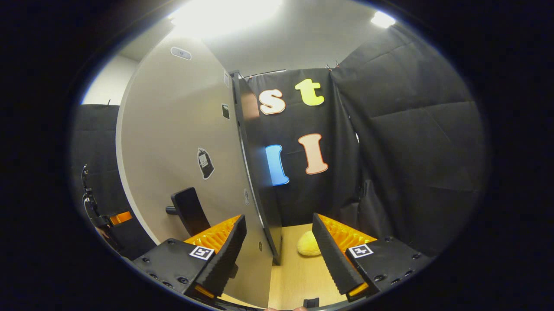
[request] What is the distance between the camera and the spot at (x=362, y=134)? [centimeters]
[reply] ~76.5 centimeters
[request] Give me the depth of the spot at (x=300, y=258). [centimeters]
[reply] ~50.0 centimeters
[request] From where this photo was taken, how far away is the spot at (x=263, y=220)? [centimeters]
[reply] ~39.9 centimeters
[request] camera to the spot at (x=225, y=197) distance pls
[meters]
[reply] ~0.241 meters
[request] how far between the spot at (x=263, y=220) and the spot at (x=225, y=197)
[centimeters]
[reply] ~22.3 centimeters
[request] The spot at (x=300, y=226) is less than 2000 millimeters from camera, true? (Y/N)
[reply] Y
